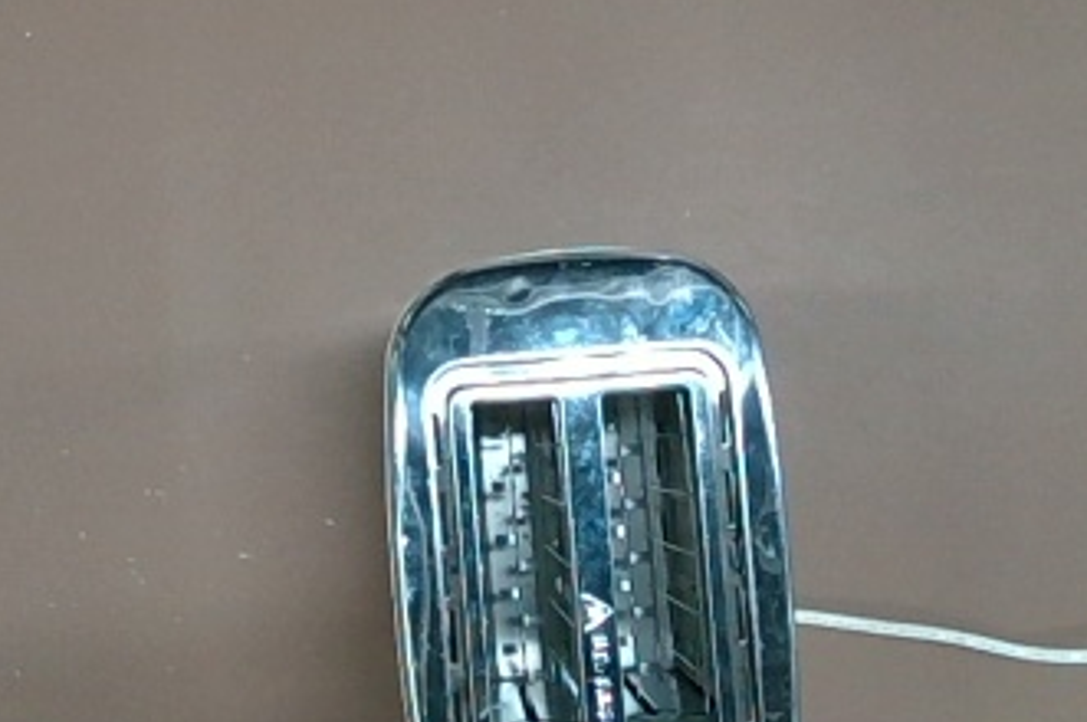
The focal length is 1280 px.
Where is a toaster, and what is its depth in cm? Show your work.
Pixel: (596, 562)
Endpoints: (395, 591), (787, 552)
Size in pixels = sqrt((787 - 395)^2 + (591 - 552)^2) = 394 px
Real size ≈ 15.4 cm
Depth = focal length * real size / size in pixels = 1280 * 15.4 / 394 = 50.0 cm
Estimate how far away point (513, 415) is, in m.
0.599
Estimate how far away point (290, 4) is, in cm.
69.1
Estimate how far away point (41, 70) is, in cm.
68.7
